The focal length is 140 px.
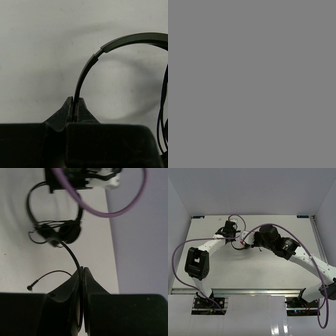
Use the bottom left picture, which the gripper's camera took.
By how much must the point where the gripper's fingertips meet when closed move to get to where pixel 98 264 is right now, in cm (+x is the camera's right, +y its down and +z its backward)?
(6.6, 3.8, -48.1)

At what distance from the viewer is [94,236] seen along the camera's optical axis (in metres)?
0.612

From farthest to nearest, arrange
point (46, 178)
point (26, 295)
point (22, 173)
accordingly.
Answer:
1. point (22, 173)
2. point (46, 178)
3. point (26, 295)

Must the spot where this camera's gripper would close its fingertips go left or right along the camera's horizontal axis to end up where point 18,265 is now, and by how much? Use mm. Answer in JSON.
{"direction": "left", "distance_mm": 189}

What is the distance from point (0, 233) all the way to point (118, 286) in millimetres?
606

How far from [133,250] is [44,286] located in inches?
16.77

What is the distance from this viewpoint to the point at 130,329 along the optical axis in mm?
29

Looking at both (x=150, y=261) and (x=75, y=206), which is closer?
(x=75, y=206)

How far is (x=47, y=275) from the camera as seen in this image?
0.462 metres

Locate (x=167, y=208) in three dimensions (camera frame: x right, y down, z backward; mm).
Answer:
(313, -162, -500)

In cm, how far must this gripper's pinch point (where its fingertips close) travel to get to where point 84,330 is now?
7.6

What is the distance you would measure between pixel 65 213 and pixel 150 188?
0.343 m

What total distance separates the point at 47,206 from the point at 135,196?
1.205ft

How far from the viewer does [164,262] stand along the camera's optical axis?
0.552m

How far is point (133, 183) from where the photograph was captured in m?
0.569

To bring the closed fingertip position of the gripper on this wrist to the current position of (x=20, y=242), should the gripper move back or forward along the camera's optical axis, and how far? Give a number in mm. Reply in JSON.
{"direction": "forward", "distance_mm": 256}

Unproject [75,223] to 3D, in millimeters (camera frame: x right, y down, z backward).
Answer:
(-25, -81, -387)

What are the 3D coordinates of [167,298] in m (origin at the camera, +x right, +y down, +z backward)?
(0.363, 0.203, -0.577)

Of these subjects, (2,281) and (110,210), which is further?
(110,210)

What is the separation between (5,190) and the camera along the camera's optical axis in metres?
0.377

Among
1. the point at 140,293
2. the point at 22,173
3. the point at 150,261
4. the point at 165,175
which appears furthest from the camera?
the point at 140,293

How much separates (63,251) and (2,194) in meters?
0.248

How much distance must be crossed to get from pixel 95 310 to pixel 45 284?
0.455m

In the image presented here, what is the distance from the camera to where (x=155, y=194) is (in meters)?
0.518

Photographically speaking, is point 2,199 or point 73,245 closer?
point 2,199

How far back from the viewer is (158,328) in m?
0.029

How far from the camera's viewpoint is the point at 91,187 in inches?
11.50
